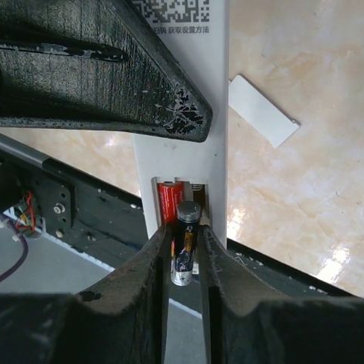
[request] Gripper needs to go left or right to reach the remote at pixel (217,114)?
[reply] right
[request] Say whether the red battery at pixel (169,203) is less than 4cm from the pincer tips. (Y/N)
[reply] Y
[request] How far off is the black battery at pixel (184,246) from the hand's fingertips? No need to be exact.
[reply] Approximately 1cm.
